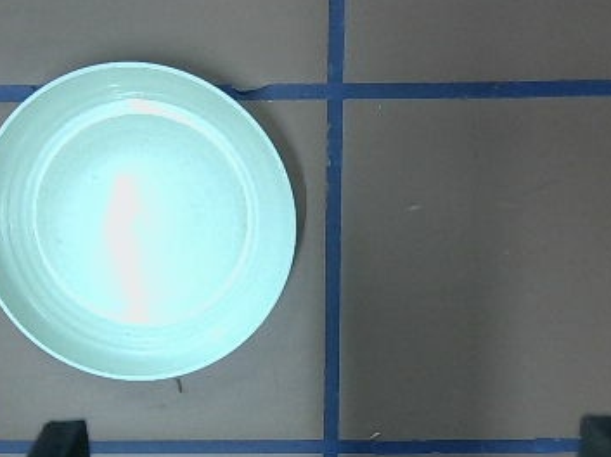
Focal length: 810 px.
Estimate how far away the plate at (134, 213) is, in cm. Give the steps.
True size ≈ 19.8 cm
Edges: (19, 107), (249, 337)
Apparent size = √((249 − 19)² + (337 − 107)²) = 325 px
Distance from the camera = focal length × true size ÷ apparent size = 810 × 19.8 ÷ 325 = 49.3 cm
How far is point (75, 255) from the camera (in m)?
0.517
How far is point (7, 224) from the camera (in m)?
0.506
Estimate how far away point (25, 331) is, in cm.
51.0
